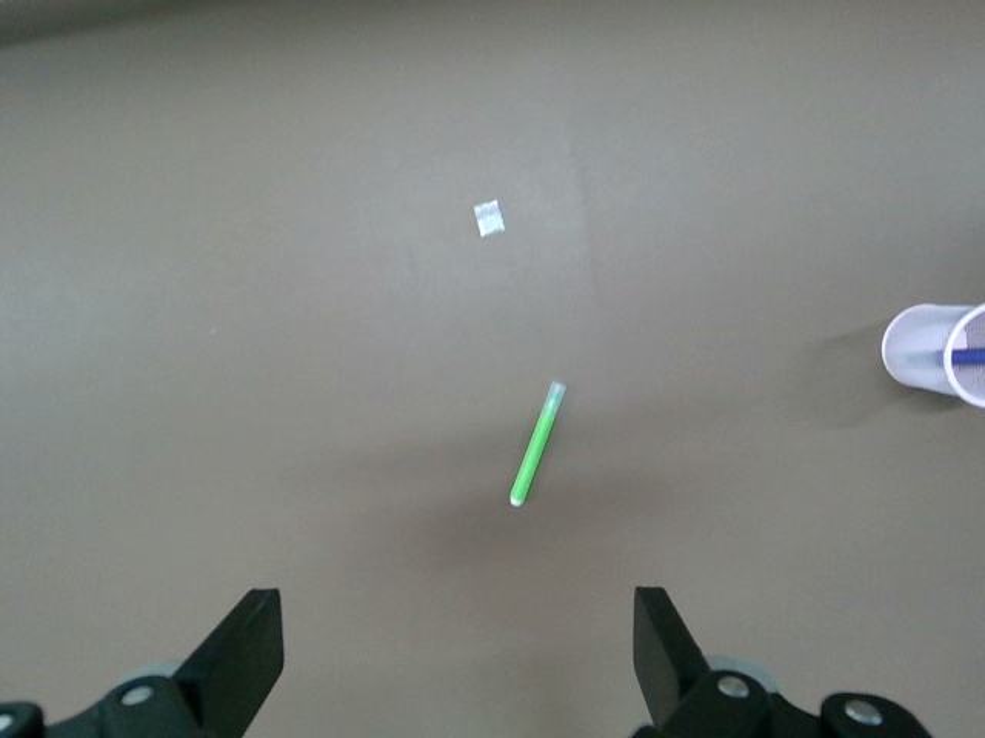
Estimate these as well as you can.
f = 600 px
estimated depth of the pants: not in view
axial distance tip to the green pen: 43.2 centimetres
